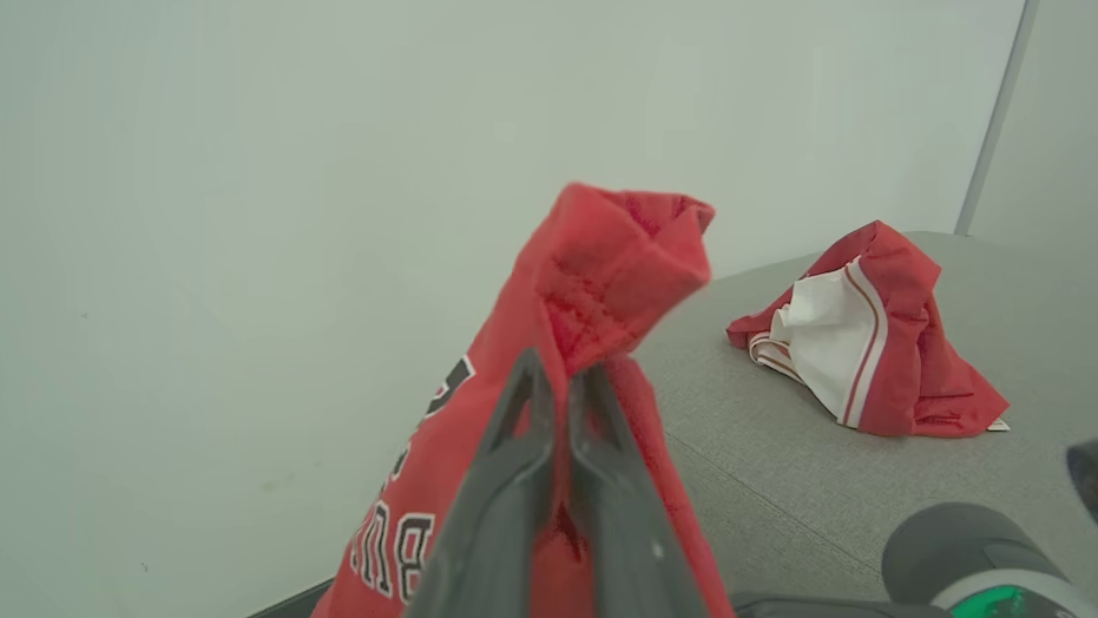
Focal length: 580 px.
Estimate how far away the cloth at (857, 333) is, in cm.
49.4
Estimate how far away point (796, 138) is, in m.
0.93
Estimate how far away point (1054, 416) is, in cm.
51.9
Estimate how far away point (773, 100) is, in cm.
85.6
